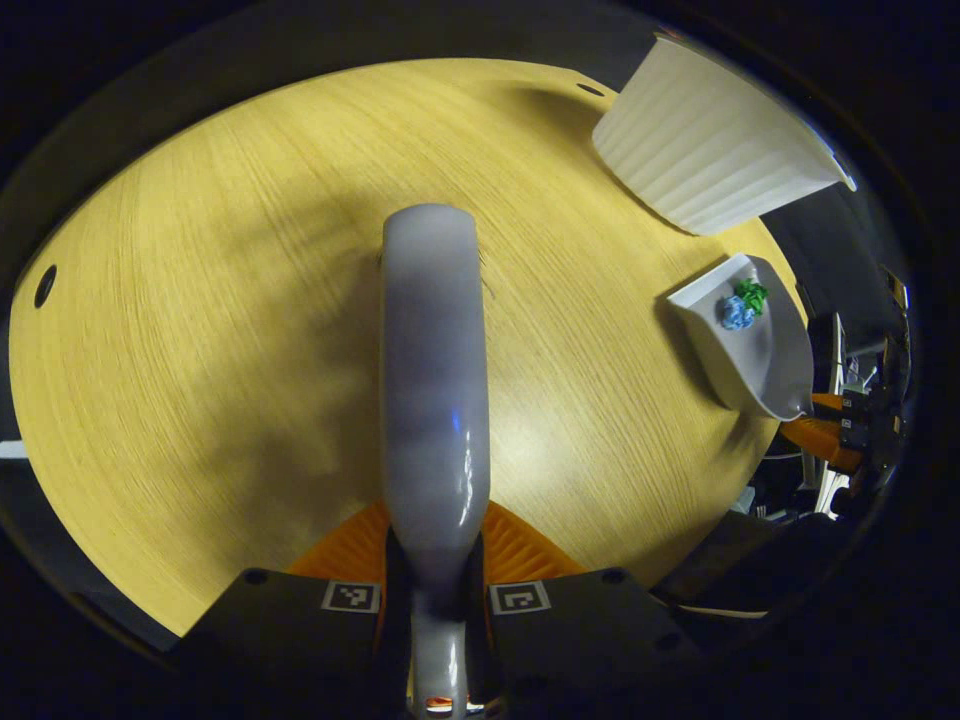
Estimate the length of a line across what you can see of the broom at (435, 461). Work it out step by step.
Actual span ≈ 3.6 cm
Edge pixels: (382, 461), (489, 461)
Span in pixels = 489 - 382 = 107 px
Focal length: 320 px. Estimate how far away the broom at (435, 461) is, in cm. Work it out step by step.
Distance = focal length · actual span / span in pixels = 320 · 3.6 / 107 = 10.8 cm
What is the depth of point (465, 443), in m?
0.099
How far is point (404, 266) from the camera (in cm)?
11.2
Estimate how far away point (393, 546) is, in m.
0.094
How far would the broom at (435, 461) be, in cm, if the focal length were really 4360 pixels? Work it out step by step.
Distance = focal length · actual span / span in pixels = 4360 · 3.6 / 107 = 146.7 cm
